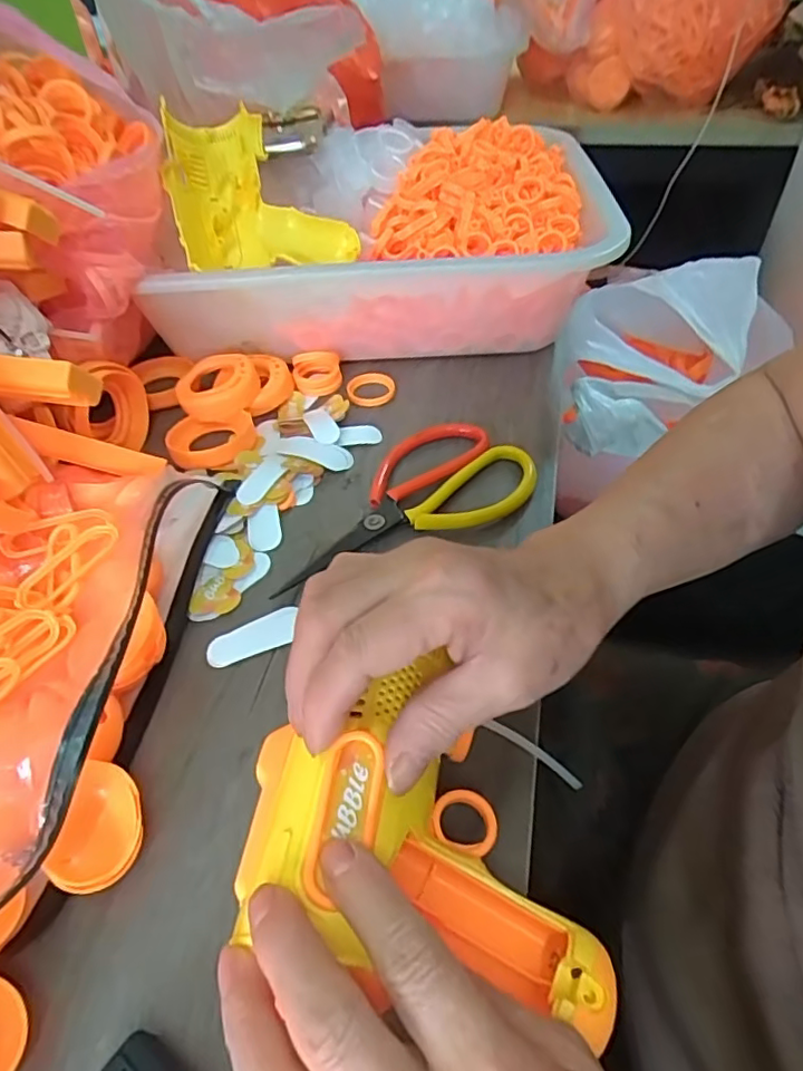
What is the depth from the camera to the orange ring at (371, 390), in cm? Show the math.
Opposite edges: (345, 390), (396, 390)
True size across the line of sight ~ 3.8 cm
Size in pixels = 396 - 345 = 51 px
Focal length ~ 630 px
Depth = focal length * true size / size in pixels = 630 * 3.8 / 51 = 46.9 cm
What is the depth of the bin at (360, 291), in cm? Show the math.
Opposite edges: (168, 347), (607, 184)
True size across the line of sight ~ 37.2 cm
Size in pixels = sqrt((607 - 168)**2 + (347 - 184)**2) = 468 px
Depth = focal length * true size / size in pixels = 630 * 37.2 / 468 = 50.1 cm
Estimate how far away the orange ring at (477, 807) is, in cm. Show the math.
Opposite edges: (466, 789), (466, 856)
True size across the line of sight ~ 2.5 cm
Size in pixels = 856 - 789 = 67 px
Depth = focal length * true size / size in pixels = 630 * 2.5 / 67 = 23.5 cm
